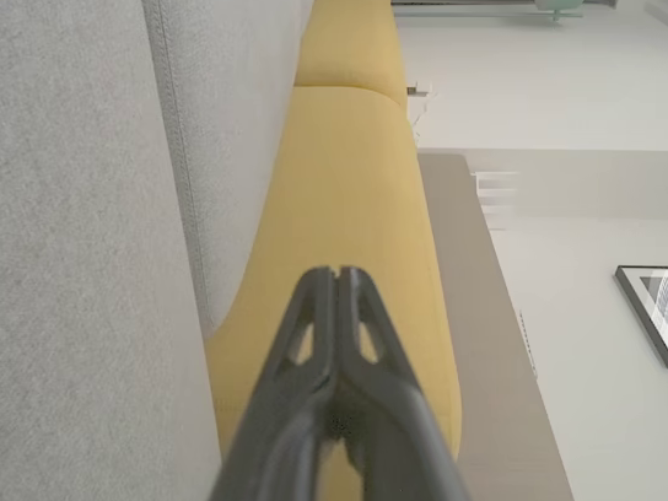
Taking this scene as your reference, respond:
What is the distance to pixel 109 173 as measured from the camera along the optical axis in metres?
0.298

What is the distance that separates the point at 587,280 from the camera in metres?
1.889

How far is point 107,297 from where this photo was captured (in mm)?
295

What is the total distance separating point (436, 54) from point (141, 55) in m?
2.685

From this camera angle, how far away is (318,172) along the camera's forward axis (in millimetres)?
1255

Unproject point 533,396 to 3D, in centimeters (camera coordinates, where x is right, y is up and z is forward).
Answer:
(38.2, -27.8, 115.3)

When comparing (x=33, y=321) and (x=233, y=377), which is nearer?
(x=33, y=321)

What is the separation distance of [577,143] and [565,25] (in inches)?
62.42

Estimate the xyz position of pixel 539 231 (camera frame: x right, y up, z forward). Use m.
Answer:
(0.725, 0.069, 2.113)

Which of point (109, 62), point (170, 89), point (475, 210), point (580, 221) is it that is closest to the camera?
point (109, 62)

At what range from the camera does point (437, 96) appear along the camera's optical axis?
2.415 m

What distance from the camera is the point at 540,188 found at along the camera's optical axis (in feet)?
6.986

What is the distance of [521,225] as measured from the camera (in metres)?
2.153

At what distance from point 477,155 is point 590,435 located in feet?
3.320

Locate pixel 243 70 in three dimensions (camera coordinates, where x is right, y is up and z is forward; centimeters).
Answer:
(-10.9, 21.7, 71.5)

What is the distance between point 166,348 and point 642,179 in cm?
211.0

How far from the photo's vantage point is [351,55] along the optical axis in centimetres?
181.8

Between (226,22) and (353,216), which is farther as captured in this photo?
(353,216)

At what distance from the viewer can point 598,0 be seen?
3.655m

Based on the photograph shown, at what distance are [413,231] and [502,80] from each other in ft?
5.666

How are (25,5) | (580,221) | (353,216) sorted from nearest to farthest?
1. (25,5)
2. (353,216)
3. (580,221)

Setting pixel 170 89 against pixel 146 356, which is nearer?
pixel 146 356

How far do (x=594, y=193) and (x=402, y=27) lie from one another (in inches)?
60.96
